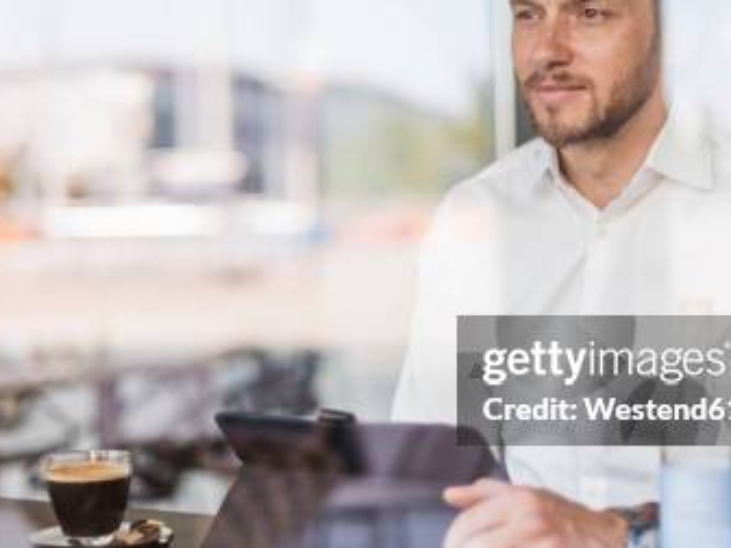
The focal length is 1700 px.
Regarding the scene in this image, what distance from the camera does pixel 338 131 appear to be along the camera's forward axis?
362 inches

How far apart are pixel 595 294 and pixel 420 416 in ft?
1.23

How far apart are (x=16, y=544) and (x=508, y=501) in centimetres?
77

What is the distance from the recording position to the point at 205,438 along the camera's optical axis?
575 centimetres

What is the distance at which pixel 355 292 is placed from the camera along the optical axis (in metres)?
8.79

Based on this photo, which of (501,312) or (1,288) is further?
(1,288)

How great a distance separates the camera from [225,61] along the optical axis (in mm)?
10948

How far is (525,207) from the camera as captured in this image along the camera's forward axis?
297cm

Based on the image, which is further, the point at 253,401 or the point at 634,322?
the point at 253,401

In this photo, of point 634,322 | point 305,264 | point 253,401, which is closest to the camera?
point 634,322

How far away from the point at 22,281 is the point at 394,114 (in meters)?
4.22

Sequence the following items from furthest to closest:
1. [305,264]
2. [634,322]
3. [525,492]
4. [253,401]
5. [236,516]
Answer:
[305,264] > [253,401] > [634,322] > [236,516] > [525,492]

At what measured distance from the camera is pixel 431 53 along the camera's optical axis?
7.02 metres

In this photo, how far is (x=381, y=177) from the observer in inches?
256

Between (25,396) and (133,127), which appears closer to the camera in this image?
(25,396)

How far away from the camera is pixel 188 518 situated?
2429mm

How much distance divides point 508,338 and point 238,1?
816 centimetres

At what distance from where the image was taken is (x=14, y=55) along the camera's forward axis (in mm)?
11437

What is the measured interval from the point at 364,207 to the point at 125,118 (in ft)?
12.3

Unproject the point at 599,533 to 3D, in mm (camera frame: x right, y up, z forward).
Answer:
(241, -268, 1763)

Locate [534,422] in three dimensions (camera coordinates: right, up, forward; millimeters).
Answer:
(256, -226, 2589)

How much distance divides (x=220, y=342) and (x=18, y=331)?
182 centimetres

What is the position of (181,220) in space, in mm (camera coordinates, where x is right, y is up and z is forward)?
(-1159, 336, 10688)
